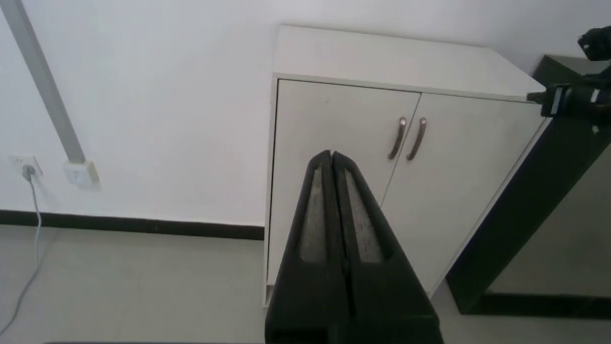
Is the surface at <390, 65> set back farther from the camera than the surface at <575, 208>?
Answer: No
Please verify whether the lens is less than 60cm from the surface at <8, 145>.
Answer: No
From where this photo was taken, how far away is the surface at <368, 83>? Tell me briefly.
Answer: I'd say 49cm.
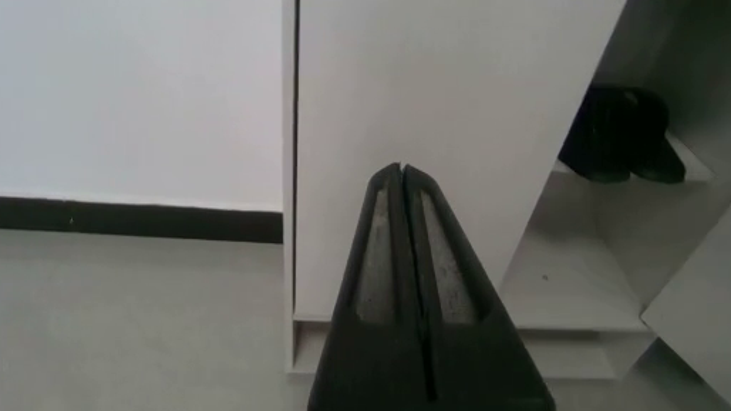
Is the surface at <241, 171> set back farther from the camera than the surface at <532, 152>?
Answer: Yes
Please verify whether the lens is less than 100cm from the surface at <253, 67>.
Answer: Yes
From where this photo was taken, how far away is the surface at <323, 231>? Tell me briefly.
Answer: I'd say 41cm.
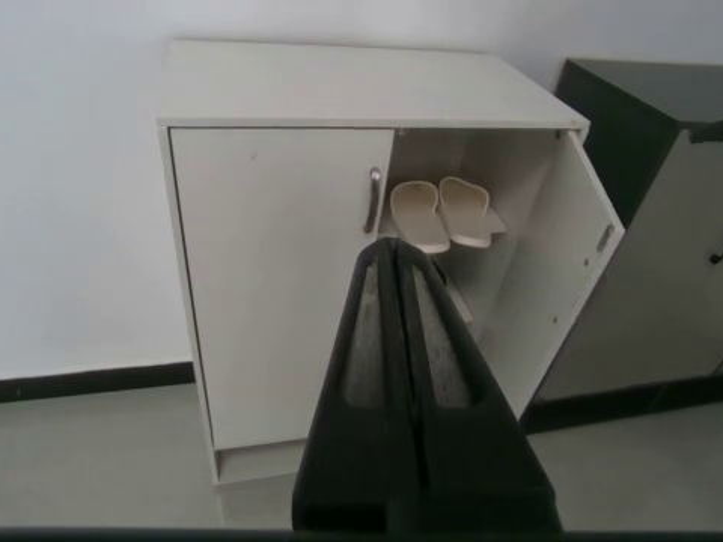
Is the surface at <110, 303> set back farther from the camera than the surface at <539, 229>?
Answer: Yes
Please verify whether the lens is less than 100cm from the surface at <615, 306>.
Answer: Yes
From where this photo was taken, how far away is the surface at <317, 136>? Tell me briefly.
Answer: I'd say 48cm.
